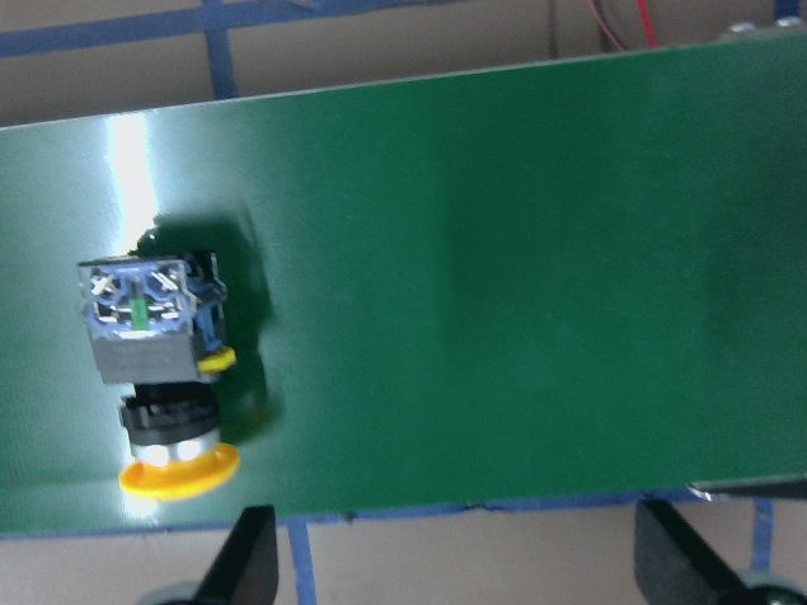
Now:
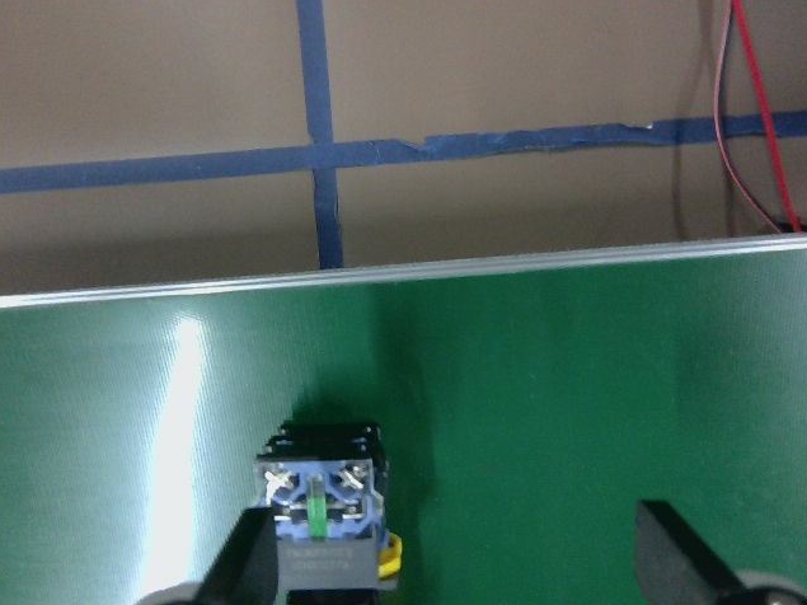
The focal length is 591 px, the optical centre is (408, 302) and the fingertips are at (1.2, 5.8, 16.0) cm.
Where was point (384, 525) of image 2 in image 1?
[214, 334]
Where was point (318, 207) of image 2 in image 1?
[213, 67]
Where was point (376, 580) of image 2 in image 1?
[196, 372]
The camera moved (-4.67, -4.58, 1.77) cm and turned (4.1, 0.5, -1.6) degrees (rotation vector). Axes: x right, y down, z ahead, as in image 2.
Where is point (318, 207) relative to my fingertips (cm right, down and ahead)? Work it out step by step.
Same point in image 1: (213, 67)
Lens distortion: small
With the camera's turn undone = (213, 67) rotated by (-4.1, -0.5, 1.6) degrees = (218, 109)
Disparity in x = 218 - 318 = -100 px
Pixels from centre = 218 - 408 = -190 px
Depth = (focal length × move right - pixels from centre × move ahead) / disparity = (591 × (-4.67) - (-190) × 1.77) / (-100) = (-2759.97 - (-336.3)) / (-100) = -2423.67 / (-100) = 24.2 cm
Right of the camera = (x - centre x) × depth / focal length = (318 - 408) × 24.2 / 591 = -3.7 cm
Down from the camera = (y - centre y) × depth / focal length = (207 - 302) × 24.2 / 591 = -3.9 cm
From the fingertips = (right, down, depth) - fingertips = (-3.7, -3.9, 24.2) - (1.2, 5.8, 16.0) = (-4.9, -9.7, 8.2) cm
Would closing now pinch that exact spot? no
